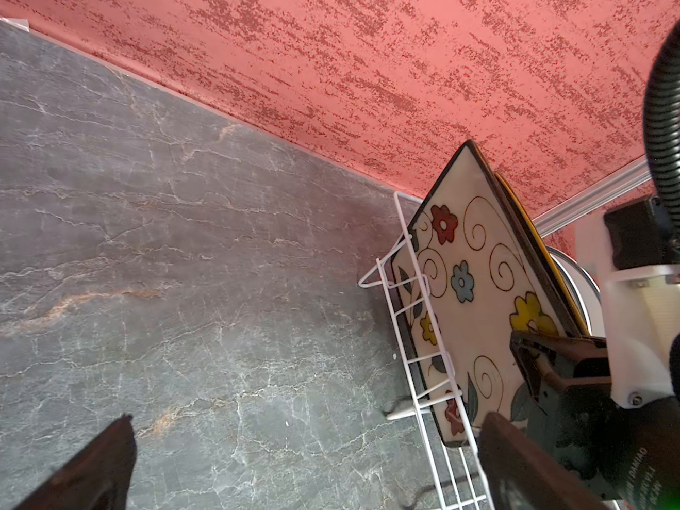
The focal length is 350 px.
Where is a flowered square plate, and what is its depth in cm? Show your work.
Position in the image: (488, 267)
Opposite edges: (421, 205), (524, 403)
Apparent size = sqrt((524 - 421)^2 + (403 - 205)^2) = 223 px
Real size ≈ 19.3 cm
Depth = focal length * real size / apparent size = 350 * 19.3 / 223 = 30.3 cm
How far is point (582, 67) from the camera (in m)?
0.483
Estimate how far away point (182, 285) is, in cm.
32.2
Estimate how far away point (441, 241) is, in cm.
35.4
